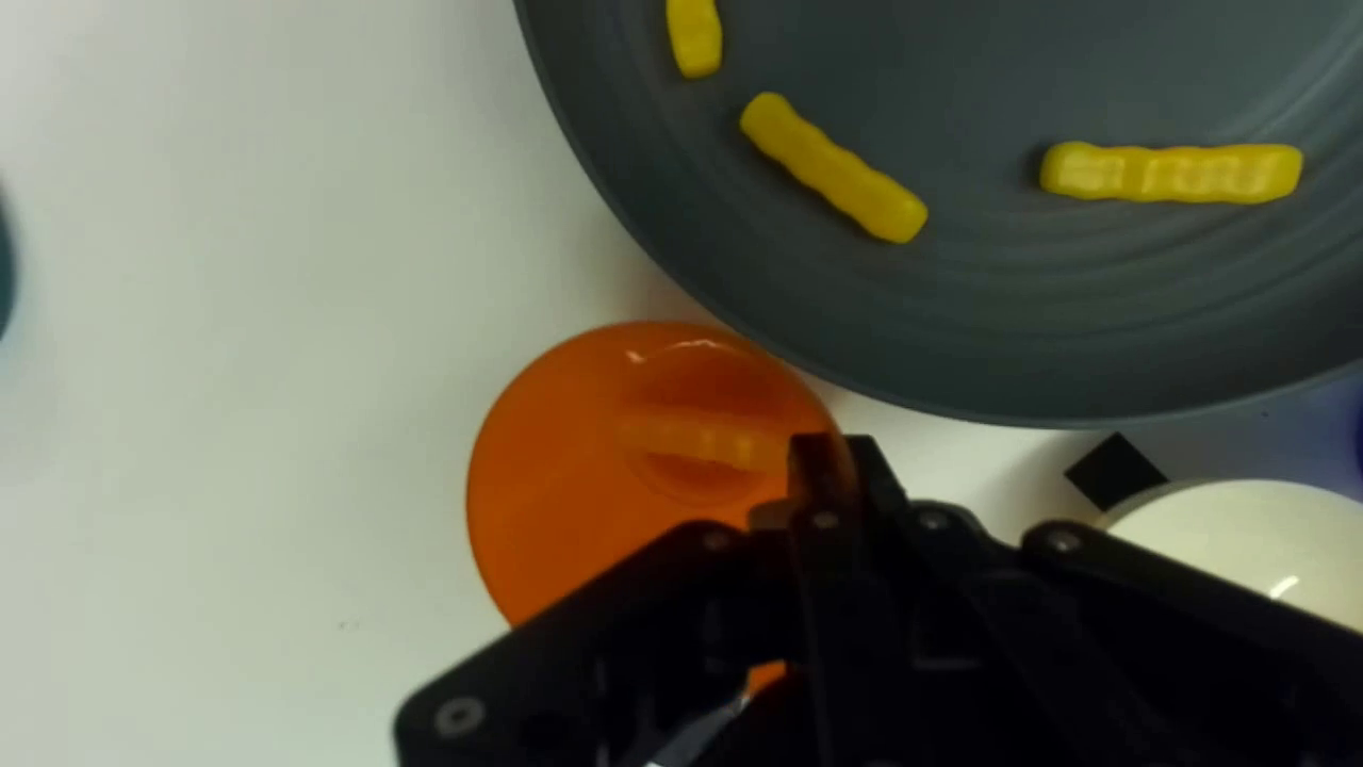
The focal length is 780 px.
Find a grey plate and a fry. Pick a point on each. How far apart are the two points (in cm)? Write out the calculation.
Grey plate: at (990, 96), depth ≈ 19.3 cm
Fry: at (695, 43), depth ≈ 19.4 cm
Gap in the image plane ≈ 7.4 cm
Depth gap = 19.4 - 19.3 = 0.1 cm
Total distance = √(gap in the image plane² + depth gap²) = √(7.4² + 0.1²) = 7.4 cm
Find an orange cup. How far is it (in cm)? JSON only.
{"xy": [587, 489], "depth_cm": 17.0}
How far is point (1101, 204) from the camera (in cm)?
19.4
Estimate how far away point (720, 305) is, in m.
0.190
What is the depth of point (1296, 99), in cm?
18.2
